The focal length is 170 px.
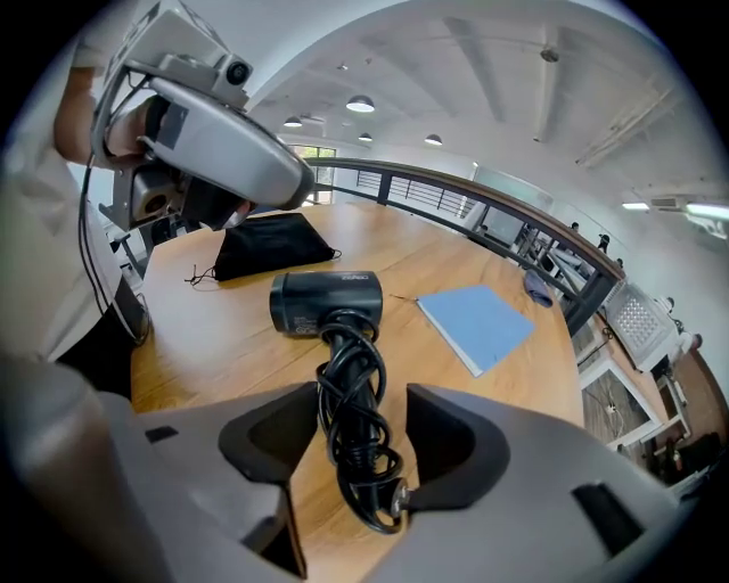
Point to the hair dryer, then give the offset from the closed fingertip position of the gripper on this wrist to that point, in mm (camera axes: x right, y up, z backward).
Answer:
(324,301), offset (-30, 50, -54)

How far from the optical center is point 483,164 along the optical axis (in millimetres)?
3669

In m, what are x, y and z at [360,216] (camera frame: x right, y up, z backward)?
(-0.011, 0.309, -0.618)

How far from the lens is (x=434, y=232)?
612 mm

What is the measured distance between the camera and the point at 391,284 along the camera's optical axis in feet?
1.001

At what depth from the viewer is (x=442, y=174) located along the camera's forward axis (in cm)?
69.8

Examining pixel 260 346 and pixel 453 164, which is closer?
pixel 260 346

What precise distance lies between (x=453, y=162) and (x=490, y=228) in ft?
7.629

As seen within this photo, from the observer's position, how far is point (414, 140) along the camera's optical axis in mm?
4271

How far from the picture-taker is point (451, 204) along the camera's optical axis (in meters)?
4.800

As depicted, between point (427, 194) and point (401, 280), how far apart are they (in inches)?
244.56

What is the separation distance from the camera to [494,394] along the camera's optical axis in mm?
162

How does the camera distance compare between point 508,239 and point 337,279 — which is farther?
point 508,239

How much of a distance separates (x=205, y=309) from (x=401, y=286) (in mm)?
320

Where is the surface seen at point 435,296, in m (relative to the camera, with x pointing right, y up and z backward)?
(0.124, 0.002, -0.281)

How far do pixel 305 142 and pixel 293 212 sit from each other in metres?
5.880

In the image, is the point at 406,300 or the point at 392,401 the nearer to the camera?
the point at 392,401

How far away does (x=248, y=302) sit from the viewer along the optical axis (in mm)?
225
